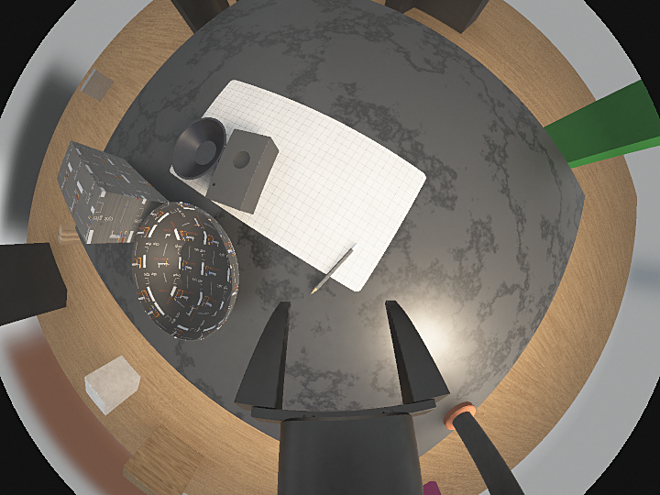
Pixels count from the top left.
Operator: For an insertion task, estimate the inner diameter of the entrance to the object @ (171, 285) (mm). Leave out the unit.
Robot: 222
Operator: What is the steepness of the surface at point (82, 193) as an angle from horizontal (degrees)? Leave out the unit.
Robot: 0
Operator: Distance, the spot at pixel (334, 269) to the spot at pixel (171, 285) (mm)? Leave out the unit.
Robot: 326
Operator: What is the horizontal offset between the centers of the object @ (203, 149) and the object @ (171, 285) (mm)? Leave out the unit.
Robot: 226
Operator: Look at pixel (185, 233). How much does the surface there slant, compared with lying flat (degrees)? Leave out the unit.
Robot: 44
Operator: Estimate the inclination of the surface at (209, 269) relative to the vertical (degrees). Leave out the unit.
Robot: 90
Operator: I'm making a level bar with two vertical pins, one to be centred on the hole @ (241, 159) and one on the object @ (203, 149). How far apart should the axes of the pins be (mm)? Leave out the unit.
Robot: 119
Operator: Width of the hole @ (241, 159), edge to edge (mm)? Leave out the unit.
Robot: 30
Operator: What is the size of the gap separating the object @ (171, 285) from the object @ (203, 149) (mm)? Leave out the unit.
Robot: 58
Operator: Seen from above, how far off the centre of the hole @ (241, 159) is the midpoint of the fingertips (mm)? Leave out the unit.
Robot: 223
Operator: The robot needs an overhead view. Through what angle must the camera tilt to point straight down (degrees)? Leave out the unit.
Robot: 2
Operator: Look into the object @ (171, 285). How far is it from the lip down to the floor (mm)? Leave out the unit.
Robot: 89
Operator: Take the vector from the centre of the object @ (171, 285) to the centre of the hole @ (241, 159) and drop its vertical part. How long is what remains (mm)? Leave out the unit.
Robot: 208
